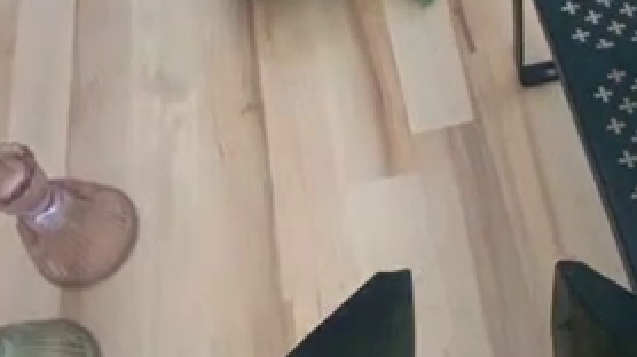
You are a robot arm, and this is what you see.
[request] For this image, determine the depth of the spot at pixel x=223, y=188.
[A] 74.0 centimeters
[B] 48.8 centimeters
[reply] [B] 48.8 centimeters
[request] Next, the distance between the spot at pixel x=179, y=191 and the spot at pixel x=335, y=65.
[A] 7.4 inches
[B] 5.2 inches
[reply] [B] 5.2 inches
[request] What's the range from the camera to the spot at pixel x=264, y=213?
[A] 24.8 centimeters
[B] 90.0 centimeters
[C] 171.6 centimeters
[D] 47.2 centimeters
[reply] [D] 47.2 centimeters
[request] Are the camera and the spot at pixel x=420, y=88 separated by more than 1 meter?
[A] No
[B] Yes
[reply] [A] No
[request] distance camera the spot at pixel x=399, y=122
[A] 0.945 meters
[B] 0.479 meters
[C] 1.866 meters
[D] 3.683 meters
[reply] [B] 0.479 meters
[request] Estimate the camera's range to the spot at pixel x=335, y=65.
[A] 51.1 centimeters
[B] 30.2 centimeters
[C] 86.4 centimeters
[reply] [A] 51.1 centimeters
